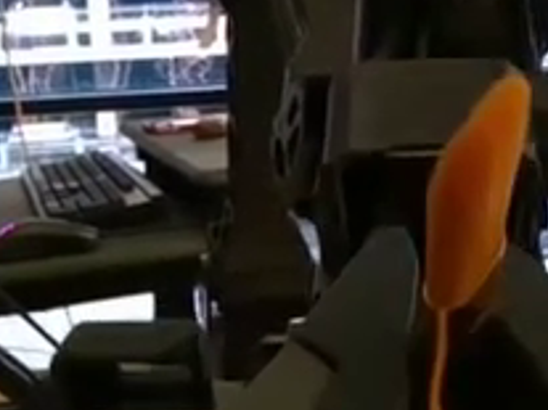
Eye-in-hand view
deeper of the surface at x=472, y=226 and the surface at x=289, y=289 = the surface at x=289, y=289
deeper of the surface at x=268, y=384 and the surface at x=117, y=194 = the surface at x=117, y=194
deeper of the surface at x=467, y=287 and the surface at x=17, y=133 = the surface at x=17, y=133
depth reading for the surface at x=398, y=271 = 89 mm
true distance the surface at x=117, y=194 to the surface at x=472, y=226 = 1098 mm
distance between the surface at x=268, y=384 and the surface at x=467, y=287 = 28 mm
